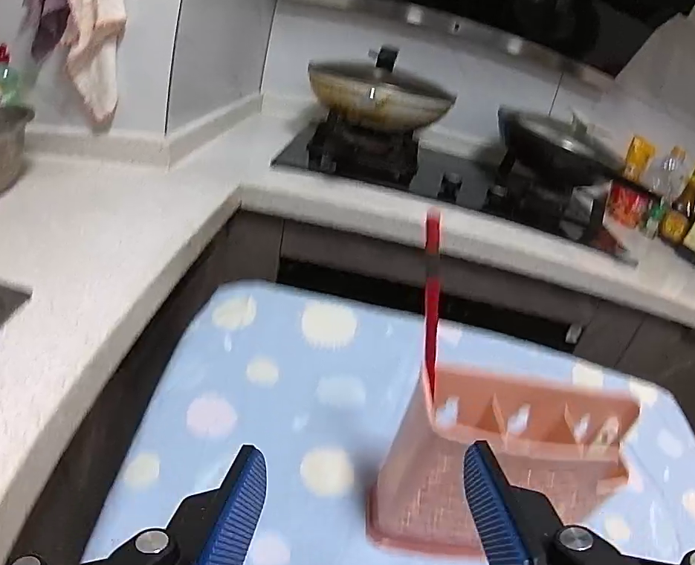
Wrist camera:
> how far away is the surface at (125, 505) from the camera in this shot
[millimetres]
286 millimetres
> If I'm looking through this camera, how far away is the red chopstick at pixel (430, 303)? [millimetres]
275 millimetres
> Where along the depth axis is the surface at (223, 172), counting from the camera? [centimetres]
72.6 centimetres
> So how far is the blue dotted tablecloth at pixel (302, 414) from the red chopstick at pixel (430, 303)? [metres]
0.192 metres
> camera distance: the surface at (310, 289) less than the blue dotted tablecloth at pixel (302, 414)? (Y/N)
N
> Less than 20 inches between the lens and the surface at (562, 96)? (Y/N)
N
